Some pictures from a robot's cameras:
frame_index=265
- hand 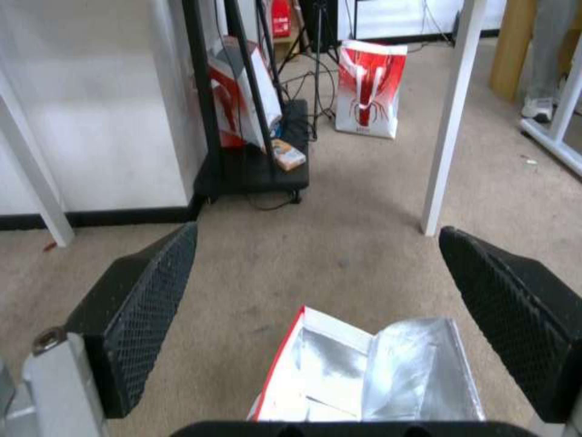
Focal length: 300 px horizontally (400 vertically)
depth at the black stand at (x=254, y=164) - 1135 mm
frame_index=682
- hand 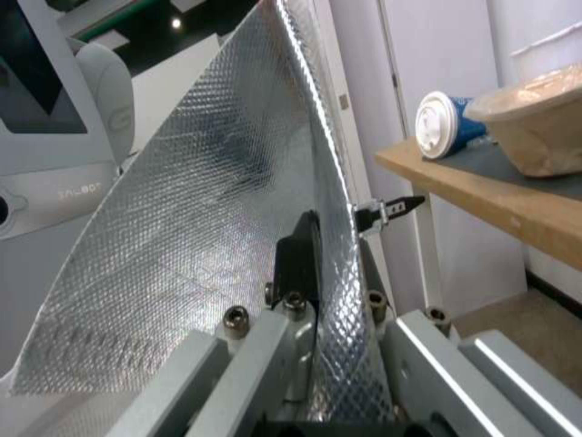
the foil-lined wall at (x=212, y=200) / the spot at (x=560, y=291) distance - 1533 mm
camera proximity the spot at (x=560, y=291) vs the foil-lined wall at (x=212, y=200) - the foil-lined wall at (x=212, y=200)
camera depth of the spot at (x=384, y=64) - 1124 mm
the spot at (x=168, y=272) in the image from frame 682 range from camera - 167 mm
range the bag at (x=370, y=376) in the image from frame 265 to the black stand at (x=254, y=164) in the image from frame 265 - 852 mm
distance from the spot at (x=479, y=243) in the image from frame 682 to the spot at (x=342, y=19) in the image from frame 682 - 926 mm
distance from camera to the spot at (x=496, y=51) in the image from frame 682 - 1157 mm
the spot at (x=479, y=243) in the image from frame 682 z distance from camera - 1298 mm
